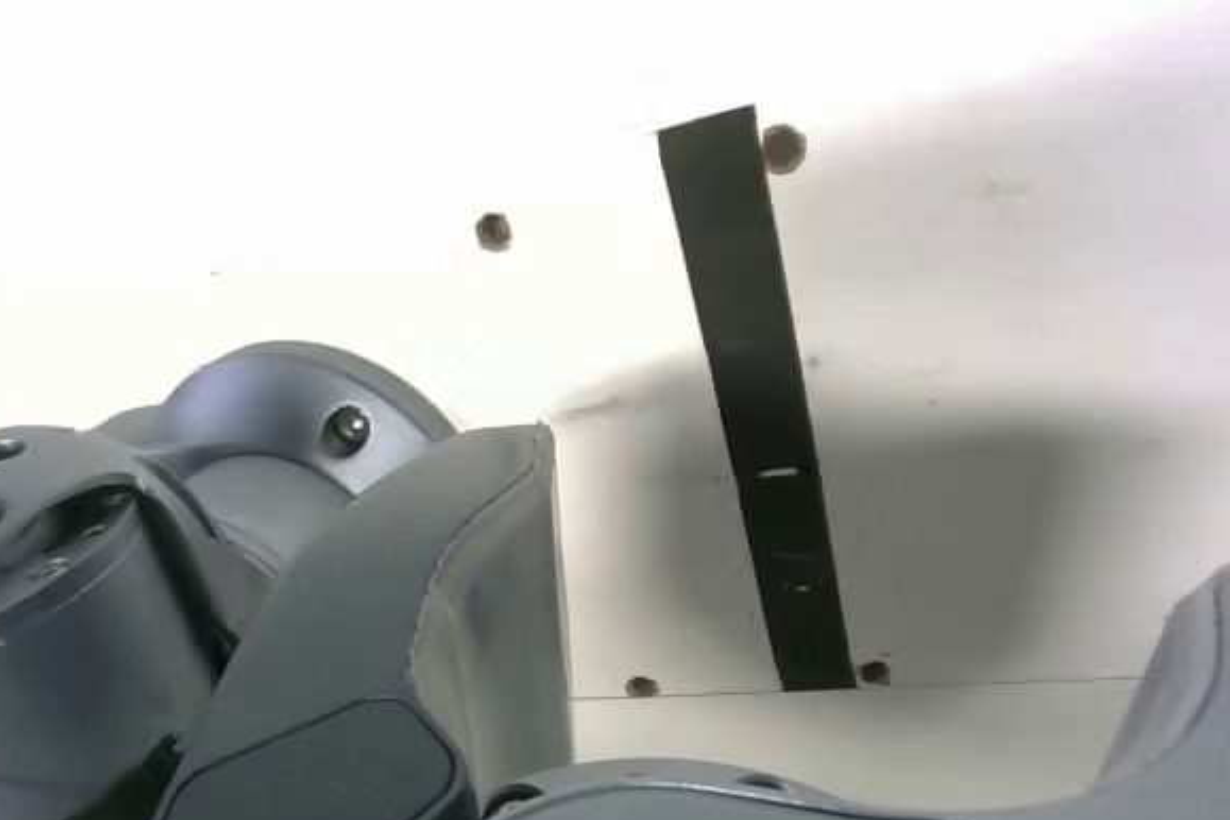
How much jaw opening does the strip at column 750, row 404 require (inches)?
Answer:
0.8in
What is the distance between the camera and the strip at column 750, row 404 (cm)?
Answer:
19.3cm
